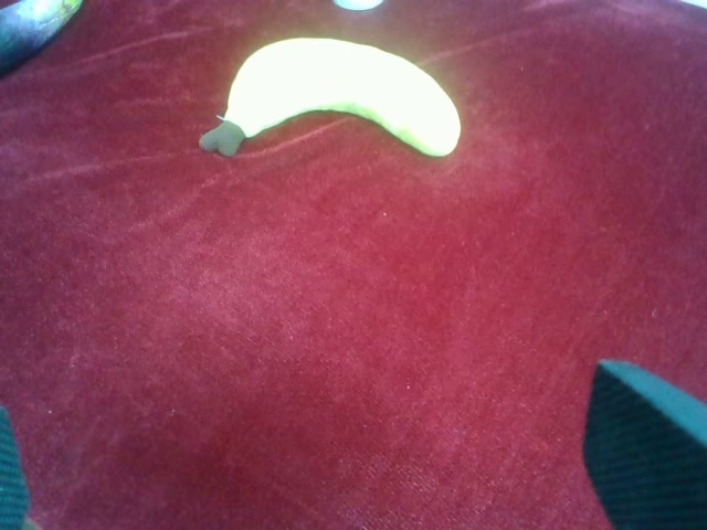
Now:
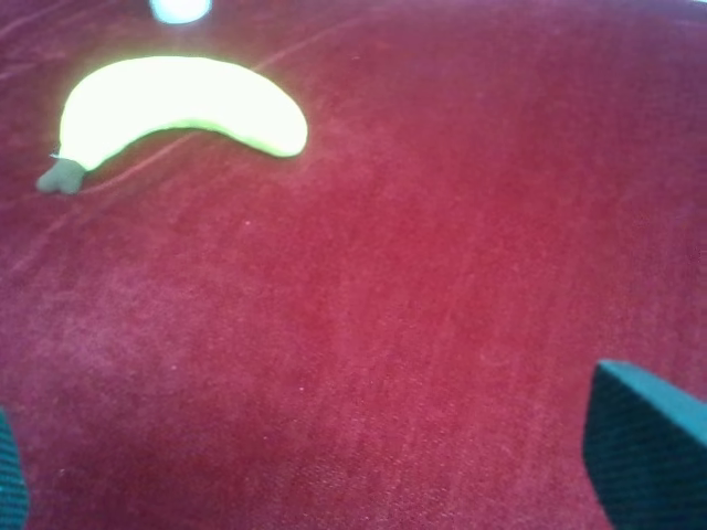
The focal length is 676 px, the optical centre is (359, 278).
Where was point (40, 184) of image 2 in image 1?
[202, 142]
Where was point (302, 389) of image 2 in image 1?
[408, 387]
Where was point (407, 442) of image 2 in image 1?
[505, 464]
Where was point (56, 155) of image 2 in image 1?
[222, 117]
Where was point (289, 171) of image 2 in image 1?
[434, 171]
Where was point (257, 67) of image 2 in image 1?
[422, 63]
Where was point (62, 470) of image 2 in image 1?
[174, 411]
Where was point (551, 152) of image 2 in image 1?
out of view
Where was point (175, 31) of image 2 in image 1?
[348, 16]
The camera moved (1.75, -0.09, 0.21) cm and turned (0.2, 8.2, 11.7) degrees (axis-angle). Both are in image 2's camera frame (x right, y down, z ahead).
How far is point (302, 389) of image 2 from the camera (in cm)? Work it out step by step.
Match in image 1: (408, 387)
Lens distortion: small
With the camera's turn undone = (408, 387) rotated by (-0.2, -8.2, -11.7) degrees = (333, 387)
Shift in x = 333 - 302 = 31 px
Pixels from centre = 333 - 359 = -26 px
Depth = (focal length × move right - pixels from centre × move ahead) / shift = (676 × 1.75 - (-26) × 0.21) / 31 = (1183 - (-5.46)) / 31 = 1188.46 / 31 = 38.3 cm
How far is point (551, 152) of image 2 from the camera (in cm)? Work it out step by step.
Match in image 1: out of view, so can't triangulate
Depth ≈ 47.0 cm
